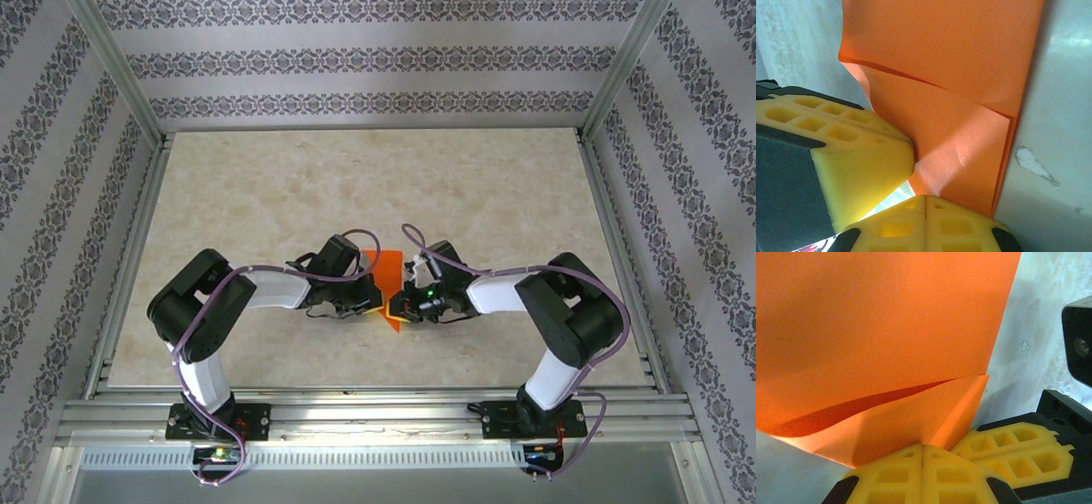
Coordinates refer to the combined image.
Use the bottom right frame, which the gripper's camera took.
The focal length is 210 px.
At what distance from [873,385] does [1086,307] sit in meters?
0.096

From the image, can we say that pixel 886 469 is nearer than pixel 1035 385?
Yes

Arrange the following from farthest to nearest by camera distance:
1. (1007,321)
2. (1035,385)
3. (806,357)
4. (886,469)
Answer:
(1035,385) → (1007,321) → (886,469) → (806,357)

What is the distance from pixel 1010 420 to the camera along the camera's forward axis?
0.122 meters

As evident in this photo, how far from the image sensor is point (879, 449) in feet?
0.242

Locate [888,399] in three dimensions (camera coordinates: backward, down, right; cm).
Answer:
(-6.9, 0.7, -1.1)

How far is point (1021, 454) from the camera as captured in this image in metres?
0.097

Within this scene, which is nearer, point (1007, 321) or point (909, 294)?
point (909, 294)

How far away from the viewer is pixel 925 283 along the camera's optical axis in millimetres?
63

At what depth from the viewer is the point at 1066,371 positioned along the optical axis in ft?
0.861

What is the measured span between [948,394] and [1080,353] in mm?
70

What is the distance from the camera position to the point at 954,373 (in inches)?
3.56

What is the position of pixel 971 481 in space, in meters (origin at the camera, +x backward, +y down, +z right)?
(-0.063, 0.031, 0.016)

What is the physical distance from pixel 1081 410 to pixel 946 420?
3.25 inches

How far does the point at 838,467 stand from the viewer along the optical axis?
66mm

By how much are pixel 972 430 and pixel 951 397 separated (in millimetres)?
40

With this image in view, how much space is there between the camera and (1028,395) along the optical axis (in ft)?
0.595

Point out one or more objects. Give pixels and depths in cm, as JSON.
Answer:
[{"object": "paper", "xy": [886, 331], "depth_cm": 6.0}]
